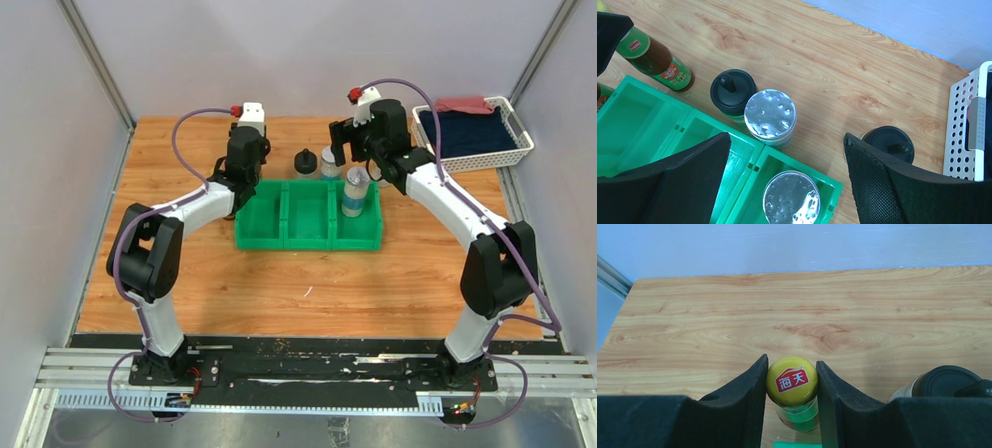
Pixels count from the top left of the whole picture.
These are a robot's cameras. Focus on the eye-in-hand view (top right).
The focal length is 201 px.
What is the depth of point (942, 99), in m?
0.38
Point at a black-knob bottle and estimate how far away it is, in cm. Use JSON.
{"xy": [733, 91], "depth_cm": 26.1}
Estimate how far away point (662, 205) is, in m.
0.08
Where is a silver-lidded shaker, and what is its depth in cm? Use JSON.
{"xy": [791, 198], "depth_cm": 19.6}
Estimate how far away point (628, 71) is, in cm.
39.3
